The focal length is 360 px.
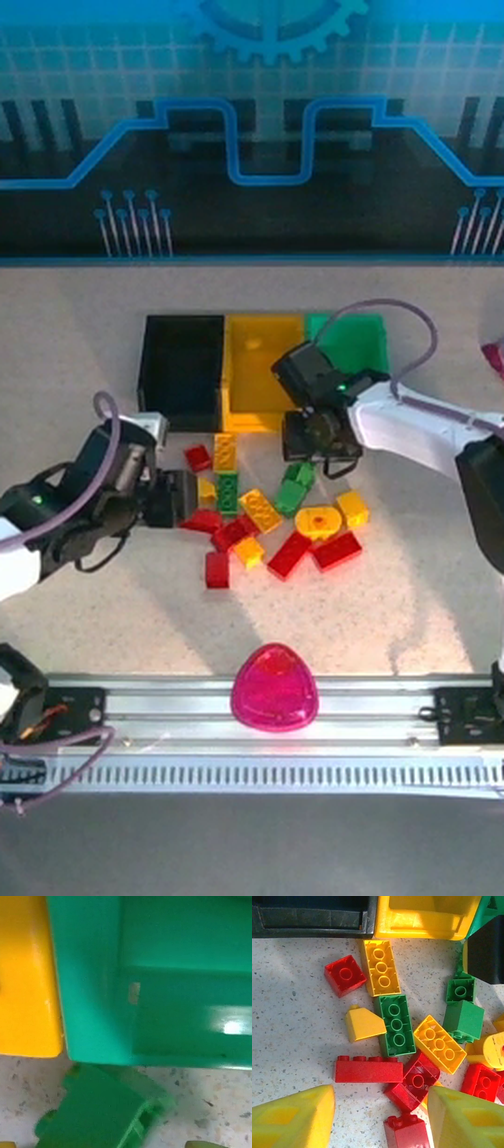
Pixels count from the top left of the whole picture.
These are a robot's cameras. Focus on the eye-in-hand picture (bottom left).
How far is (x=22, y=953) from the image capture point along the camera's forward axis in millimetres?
60

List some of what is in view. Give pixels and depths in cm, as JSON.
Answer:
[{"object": "green brick", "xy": [84, 1139], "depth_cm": 9.6}, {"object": "green bin", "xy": [212, 1007], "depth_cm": 7.3}]

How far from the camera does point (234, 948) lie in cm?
11.4

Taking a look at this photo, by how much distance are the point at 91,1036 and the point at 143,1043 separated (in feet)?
0.039

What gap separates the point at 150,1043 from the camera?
0.265 feet

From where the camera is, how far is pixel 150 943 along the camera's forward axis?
0.112 metres

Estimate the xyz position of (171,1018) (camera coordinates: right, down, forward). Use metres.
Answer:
(0.009, -0.001, 0.075)

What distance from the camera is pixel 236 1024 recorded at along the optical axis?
77mm

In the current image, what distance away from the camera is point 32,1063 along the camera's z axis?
0.120m

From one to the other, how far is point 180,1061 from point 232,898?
0.058 m

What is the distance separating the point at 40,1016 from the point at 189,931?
6.0 cm

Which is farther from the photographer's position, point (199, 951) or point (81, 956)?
point (199, 951)

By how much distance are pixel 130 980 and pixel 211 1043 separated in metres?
0.026

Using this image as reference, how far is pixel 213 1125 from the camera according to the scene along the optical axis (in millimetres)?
122

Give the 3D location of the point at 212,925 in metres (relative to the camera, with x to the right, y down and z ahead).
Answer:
(0.026, -0.030, 0.113)

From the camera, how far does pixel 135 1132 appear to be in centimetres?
10.2
